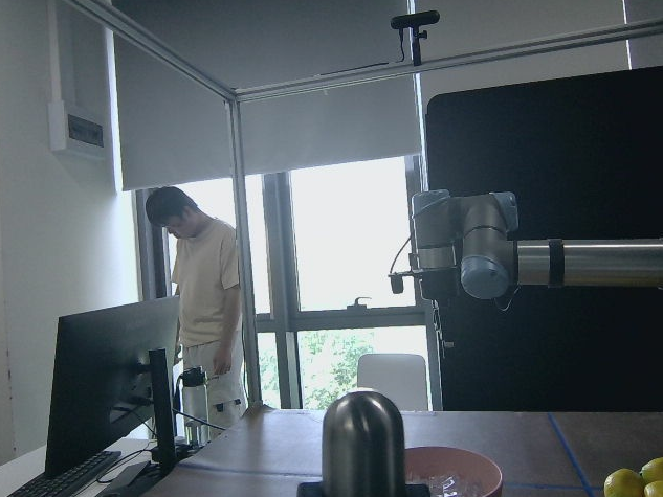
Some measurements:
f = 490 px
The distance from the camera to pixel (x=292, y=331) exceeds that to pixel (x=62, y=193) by 0.57 m.
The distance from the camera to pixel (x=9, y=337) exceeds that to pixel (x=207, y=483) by 1.02 m.
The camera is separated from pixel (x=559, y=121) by 2.06 m.
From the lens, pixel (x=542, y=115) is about 2.07 m away.
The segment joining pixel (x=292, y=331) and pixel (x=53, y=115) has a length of 1.67 m.
